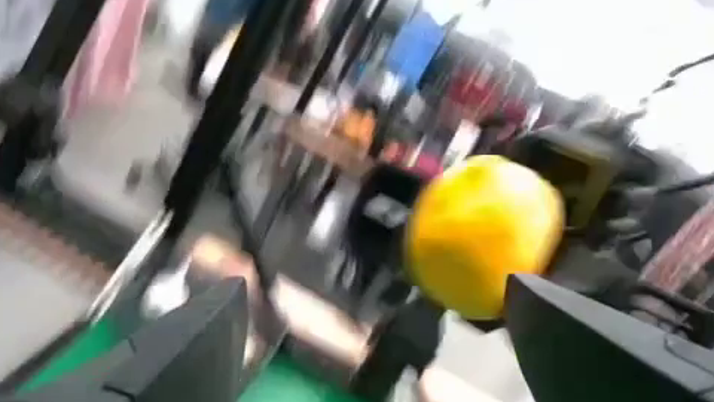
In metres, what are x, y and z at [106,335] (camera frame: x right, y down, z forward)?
(-0.312, 0.167, 0.573)

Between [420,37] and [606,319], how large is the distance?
3.286 meters

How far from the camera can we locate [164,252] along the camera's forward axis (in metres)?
0.621

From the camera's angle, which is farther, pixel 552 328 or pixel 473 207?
pixel 473 207

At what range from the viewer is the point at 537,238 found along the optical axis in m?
0.209

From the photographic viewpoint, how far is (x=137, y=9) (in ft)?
10.068

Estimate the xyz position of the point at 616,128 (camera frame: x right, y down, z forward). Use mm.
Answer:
(160, -44, 310)

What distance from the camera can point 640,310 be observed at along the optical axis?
23.8 cm

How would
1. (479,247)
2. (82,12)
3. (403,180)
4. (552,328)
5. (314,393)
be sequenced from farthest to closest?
(314,393)
(82,12)
(403,180)
(479,247)
(552,328)

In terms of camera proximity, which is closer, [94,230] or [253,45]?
[253,45]

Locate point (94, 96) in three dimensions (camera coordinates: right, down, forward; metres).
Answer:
(-1.744, -0.698, 3.118)

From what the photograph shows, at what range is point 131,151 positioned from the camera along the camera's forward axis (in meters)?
2.775

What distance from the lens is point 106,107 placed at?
3.105 meters

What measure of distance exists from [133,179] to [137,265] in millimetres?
2144

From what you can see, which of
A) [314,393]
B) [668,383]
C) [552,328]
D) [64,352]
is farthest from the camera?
[314,393]

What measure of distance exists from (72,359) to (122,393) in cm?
58.0

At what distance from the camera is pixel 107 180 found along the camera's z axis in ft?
7.800

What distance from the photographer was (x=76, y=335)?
552mm

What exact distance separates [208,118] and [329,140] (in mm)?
1640

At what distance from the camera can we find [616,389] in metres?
0.073

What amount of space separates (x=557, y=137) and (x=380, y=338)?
436mm

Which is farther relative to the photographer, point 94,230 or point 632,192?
point 94,230

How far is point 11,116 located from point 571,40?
469.7 cm
